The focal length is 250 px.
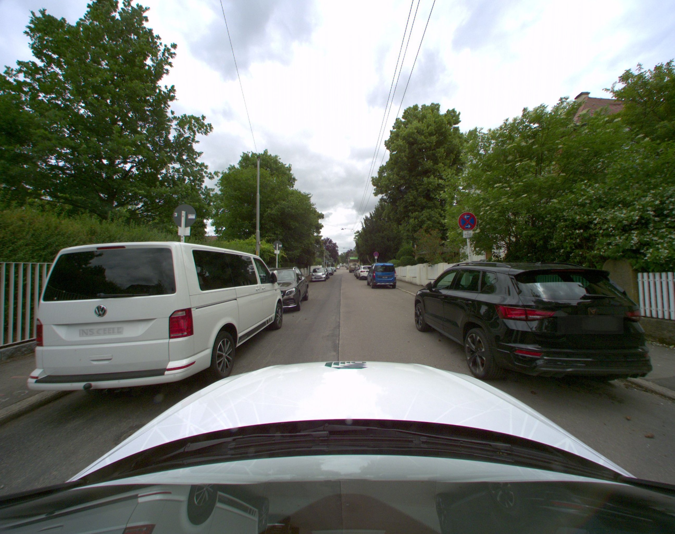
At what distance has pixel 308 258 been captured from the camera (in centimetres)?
3807

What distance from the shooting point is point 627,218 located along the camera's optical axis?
16.2 ft

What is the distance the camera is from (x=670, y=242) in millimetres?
4502

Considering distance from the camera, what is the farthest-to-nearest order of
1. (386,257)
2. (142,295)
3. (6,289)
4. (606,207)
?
(386,257), (606,207), (6,289), (142,295)

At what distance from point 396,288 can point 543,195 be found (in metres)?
11.0

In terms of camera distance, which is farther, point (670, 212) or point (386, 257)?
point (386, 257)

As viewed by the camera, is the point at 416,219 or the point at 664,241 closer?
the point at 664,241

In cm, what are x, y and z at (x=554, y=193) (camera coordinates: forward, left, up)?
(777, -653, 217)

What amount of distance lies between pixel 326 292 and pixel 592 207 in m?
12.3

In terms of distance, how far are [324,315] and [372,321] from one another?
5.66 ft

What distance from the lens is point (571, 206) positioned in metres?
6.12

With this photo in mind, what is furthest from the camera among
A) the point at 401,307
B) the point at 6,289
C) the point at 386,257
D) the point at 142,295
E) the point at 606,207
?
the point at 386,257

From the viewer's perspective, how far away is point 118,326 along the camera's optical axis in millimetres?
2899

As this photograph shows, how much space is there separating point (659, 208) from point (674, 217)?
0.28 m

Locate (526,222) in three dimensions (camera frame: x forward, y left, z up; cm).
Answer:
(743, -542, 124)

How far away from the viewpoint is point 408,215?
85.9ft

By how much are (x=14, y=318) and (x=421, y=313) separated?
7.94 metres

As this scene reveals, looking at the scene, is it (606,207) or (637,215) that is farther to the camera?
(606,207)

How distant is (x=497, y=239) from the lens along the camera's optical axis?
9091 mm

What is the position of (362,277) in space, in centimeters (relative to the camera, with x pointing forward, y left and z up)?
(2810, -231, -126)

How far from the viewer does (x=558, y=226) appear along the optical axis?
21.0 ft

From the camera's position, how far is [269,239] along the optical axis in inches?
832

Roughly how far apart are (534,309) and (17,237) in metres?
8.50
